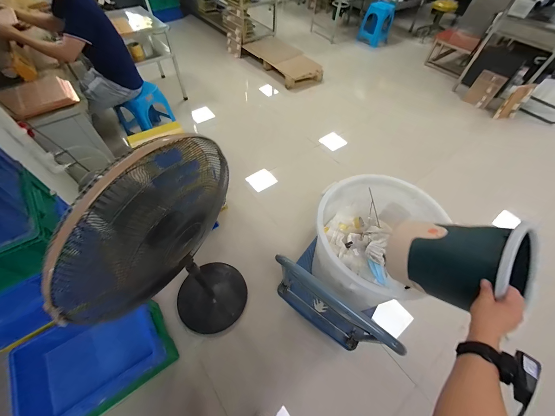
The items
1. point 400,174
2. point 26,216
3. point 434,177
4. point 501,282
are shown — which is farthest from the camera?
point 400,174

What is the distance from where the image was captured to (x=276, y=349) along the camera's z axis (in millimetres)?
1259

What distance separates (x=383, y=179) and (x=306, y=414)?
45.49 inches

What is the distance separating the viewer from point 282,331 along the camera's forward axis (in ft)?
4.27

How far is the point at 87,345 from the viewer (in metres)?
0.97

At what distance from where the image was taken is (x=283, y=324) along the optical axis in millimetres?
1319

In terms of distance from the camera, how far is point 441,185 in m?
2.18

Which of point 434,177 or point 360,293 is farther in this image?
point 434,177

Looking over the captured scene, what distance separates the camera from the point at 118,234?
41.9 cm

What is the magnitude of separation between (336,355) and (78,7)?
232.7cm

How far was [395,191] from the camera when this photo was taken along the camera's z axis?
1.02 metres

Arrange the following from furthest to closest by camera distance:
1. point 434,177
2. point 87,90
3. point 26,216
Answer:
point 434,177, point 87,90, point 26,216

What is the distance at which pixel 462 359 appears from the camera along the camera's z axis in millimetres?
381

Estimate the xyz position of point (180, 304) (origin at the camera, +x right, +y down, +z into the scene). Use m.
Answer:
(-0.530, 0.523, 1.276)

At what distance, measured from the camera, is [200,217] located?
22.13 inches

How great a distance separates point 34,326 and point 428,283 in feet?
4.52

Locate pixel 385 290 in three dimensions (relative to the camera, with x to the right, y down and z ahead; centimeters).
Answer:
(36.4, 27.8, 79.1)

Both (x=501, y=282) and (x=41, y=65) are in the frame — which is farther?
(x=41, y=65)

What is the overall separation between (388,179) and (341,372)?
0.99 meters

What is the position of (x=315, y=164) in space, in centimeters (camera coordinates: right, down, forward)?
(42.7, -48.7, 260.5)

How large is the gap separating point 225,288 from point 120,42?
1.65m

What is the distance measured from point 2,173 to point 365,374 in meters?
1.59

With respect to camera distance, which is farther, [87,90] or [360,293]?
[87,90]
